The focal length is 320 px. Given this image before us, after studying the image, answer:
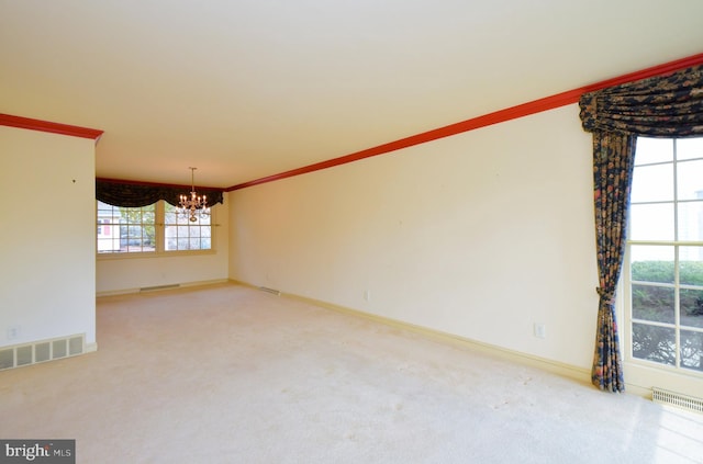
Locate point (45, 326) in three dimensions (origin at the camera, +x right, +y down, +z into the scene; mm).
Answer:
(-3188, 984, 3289)

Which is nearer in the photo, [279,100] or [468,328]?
[279,100]

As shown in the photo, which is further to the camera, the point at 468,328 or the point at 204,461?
the point at 468,328

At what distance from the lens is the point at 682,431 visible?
1.99m

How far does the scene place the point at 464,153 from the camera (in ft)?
11.4

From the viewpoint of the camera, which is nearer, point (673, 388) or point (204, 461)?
point (204, 461)

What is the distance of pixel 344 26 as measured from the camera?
1.85m

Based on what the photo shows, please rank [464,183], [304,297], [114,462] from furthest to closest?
[304,297]
[464,183]
[114,462]

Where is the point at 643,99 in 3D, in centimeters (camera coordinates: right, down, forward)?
(216, -98, 233)

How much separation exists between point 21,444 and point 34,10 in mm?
2518

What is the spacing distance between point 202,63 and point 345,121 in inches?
60.5

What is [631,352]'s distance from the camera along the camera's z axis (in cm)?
251

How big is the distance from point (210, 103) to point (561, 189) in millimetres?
3278

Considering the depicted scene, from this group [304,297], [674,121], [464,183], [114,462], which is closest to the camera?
[114,462]

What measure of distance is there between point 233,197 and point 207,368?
5.54 m

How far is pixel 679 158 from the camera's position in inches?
92.4

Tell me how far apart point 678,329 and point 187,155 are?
5751 millimetres

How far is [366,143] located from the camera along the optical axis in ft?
14.0

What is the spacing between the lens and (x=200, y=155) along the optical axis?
15.5 feet

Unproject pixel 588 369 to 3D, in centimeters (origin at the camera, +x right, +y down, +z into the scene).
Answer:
(199, 115, 265)

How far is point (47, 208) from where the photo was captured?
3.32 m

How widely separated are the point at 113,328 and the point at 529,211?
5290 mm

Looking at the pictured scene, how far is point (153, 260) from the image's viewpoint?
7043 millimetres
